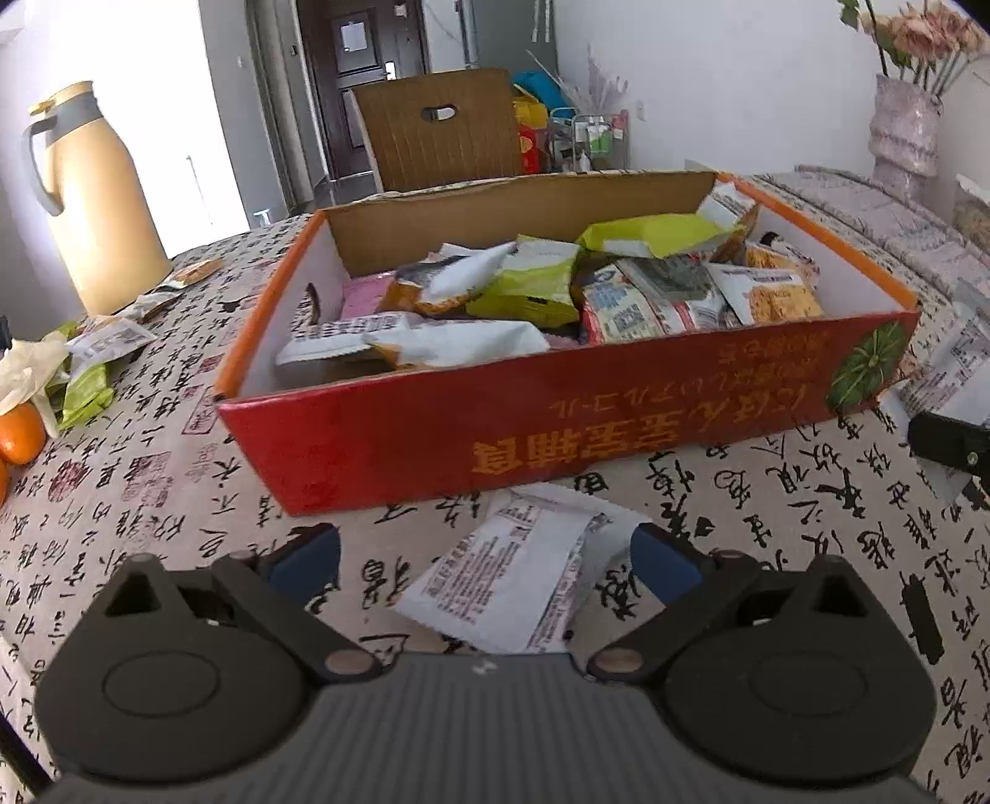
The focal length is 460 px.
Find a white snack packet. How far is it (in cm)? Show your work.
Position in the image: (441, 344)
Edges: (378, 350), (542, 335)
Span in pixels = sqrt((542 - 378)**2 + (350 - 335)**2) = 165 px
Real span ~ 5.7 cm
Depth = focal length * real span / span in pixels = 460 * 5.7 / 165 = 15.9 cm
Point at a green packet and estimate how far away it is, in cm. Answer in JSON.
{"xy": [531, 286], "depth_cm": 24.4}
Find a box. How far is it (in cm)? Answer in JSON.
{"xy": [396, 436], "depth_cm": 16.0}
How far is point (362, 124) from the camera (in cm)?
88.5
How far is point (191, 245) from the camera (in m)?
2.27
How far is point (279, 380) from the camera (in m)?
0.19
